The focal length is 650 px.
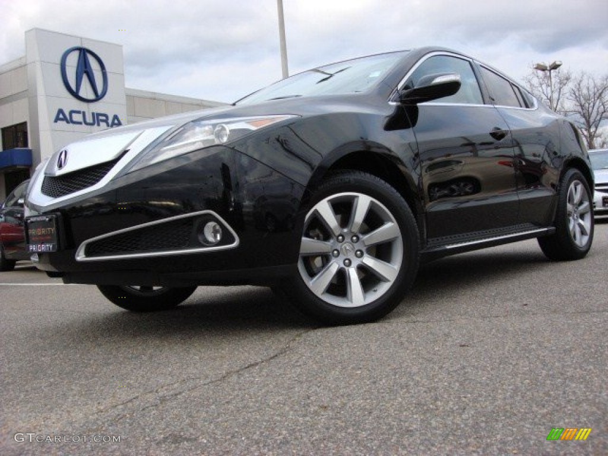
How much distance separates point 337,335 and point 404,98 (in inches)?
56.2

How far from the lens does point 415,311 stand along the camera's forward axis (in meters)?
3.48

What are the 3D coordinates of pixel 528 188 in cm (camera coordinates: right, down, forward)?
(156, -27, 450)

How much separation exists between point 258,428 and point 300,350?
0.83 m

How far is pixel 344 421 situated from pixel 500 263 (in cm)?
377

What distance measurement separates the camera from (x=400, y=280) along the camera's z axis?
10.7ft

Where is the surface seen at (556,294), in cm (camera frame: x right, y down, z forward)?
(144, 38, 369)

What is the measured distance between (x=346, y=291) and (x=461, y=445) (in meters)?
1.51

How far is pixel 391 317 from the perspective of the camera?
3340 millimetres

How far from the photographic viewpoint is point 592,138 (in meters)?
46.3

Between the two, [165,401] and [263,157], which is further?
[263,157]

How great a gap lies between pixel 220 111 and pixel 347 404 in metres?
1.63

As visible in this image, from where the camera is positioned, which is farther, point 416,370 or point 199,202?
point 199,202

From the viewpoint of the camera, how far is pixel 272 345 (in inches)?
114

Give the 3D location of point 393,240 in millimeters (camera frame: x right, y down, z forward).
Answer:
(459, 62, 3303)

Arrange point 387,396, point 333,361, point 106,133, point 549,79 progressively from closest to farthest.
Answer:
point 387,396 < point 333,361 < point 106,133 < point 549,79

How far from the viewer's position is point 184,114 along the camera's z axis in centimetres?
327

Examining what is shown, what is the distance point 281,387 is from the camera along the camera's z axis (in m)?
2.29

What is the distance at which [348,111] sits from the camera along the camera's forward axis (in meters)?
3.28

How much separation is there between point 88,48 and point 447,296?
2367cm

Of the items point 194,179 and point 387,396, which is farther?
point 194,179

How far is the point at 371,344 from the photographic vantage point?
2.78 m

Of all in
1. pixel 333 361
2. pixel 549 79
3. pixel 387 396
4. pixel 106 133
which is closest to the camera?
pixel 387 396
